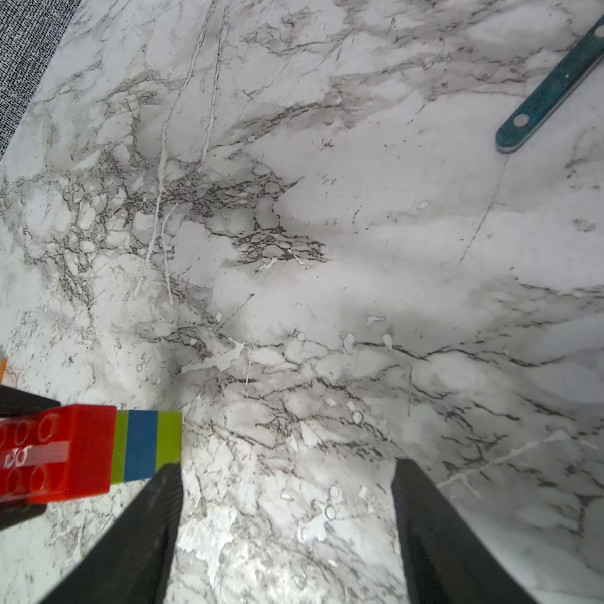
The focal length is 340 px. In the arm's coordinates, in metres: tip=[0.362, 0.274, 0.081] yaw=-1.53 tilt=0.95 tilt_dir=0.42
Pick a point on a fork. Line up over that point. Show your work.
Fork: at (571, 79)
Where the gripper would land: (357, 469)
Error right in the image ≈ 0.113 m
Error up in the image ≈ 0.151 m
Image right, in the arm's axes = (cos(yaw), sin(yaw)) = (cos(-1.53), sin(-1.53)) = (0.041, -0.999)
Image up, in the arm's axes = (-sin(yaw), cos(yaw)) = (0.999, 0.041)
Move = error right × image right + error up × image up = 0.113 × (0.041, -0.999) + 0.151 × (0.999, 0.041) = (0.155, -0.107) m
New position = tip + move = (0.362, 0.274) + (0.155, -0.107) = (0.517, 0.167) m
Length of the move = √(0.155² + (-0.107)²) = 0.188 m
Lined up already (within 0.02 m)? 0.188 ≥ 0.02, so no
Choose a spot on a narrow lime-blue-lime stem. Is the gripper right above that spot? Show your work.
Narrow lime-blue-lime stem: at (148, 444)
Where the gripper would land: (357, 469)
Error right in the image ≈ -0.104 m
Error up in the image ≈ 0.008 m
Image right, in the arm's axes = (cos(yaw), sin(yaw)) = (cos(-1.53), sin(-1.53)) = (0.041, -0.999)
Image up, in the arm's axes = (-sin(yaw), cos(yaw)) = (0.999, 0.041)
Move = error right × image right + error up × image up = -0.104 × (0.041, -0.999) + 0.008 × (0.999, 0.041) = (0.004, 0.104) m
New position = tip + move = (0.362, 0.274) + (0.004, 0.104) = (0.366, 0.378) m
Length of the move = √(0.004² + 0.104²) = 0.104 m
Lined up (within 0.02 m)? 0.104 ≥ 0.02, so no
